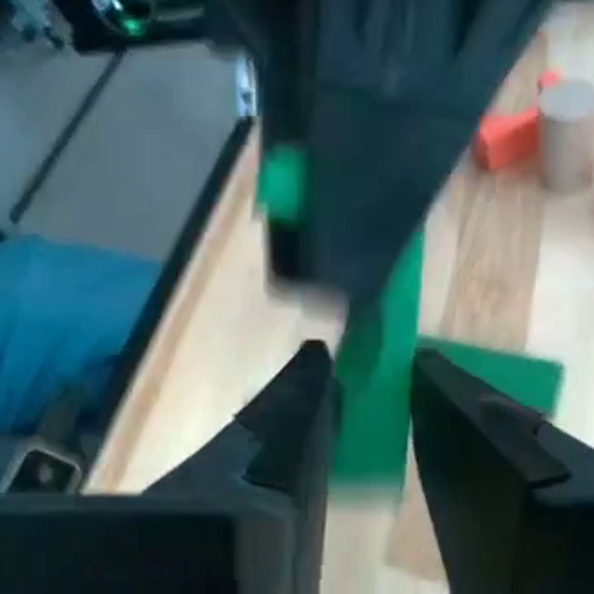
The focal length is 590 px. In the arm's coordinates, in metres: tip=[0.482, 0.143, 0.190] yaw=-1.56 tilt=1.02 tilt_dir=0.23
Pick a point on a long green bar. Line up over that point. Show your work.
Long green bar: pixel (373, 334)
Going straight down, the gripper lands at: (371, 371)
Error right in the image ≈ 0.004 m
Error up in the image ≈ 0.001 m
Image right, in the arm's axes = (cos(yaw), sin(yaw)) = (cos(-1.56), sin(-1.56)) = (0.011, -1.000)
Image up, in the arm's axes = (-sin(yaw), cos(yaw)) = (1.000, 0.011)
Move = error right * image right + error up * image up = 0.004 * (0.011, -1.000) + 0.001 * (1.000, 0.011) = (0.001, -0.004) m
Target = tip + move = (0.482, 0.143) + (0.001, -0.004) = (0.483, 0.139) m
Distance to move = sqrt(0.001^2 + (-0.004)^2) = 0.004 m
Lined up already (within 0.02 m)? 0.004 < 0.02, so yes
